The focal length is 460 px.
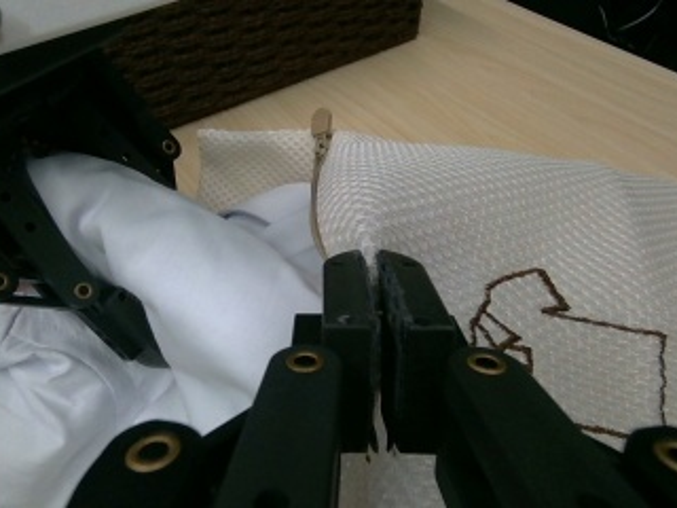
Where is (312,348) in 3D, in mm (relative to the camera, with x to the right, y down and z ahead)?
(-4, 15, 74)

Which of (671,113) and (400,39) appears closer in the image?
(671,113)

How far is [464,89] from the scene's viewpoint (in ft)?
1.19

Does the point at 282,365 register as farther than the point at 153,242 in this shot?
No

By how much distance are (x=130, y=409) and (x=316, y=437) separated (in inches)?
5.57

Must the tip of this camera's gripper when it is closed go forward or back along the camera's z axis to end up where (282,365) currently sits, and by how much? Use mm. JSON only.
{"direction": "back", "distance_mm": 43}

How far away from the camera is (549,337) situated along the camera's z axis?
18.6 cm

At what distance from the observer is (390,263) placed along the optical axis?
100mm

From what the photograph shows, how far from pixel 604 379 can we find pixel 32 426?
0.711 feet

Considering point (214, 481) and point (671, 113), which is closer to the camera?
point (214, 481)

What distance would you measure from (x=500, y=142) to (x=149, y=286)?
27.6cm

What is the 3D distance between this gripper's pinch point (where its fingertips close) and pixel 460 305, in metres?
0.08

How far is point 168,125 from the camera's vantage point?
13.23 inches

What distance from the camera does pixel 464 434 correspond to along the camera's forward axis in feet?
0.22

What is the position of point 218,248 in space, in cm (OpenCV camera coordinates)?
(-3.1, -0.1, 11.7)

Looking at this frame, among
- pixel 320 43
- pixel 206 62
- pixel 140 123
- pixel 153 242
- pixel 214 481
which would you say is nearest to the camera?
pixel 214 481

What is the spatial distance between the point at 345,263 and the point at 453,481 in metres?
0.05

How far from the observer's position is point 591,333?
19.0 cm

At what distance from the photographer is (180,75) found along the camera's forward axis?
317 mm

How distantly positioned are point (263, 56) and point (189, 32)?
59 mm

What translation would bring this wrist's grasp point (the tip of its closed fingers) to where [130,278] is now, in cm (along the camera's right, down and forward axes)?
(-5.8, -0.2, 0.3)

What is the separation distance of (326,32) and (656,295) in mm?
290

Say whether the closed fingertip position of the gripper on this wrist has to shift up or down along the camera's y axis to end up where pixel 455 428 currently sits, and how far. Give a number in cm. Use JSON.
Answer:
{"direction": "down", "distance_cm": 1.8}

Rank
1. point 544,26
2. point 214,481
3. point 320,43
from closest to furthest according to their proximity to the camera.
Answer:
point 214,481
point 320,43
point 544,26

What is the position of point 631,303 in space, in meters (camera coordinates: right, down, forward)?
(0.123, 0.021, 0.197)

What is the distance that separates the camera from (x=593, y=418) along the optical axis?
6.99 inches

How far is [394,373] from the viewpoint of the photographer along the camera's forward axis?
0.08 m
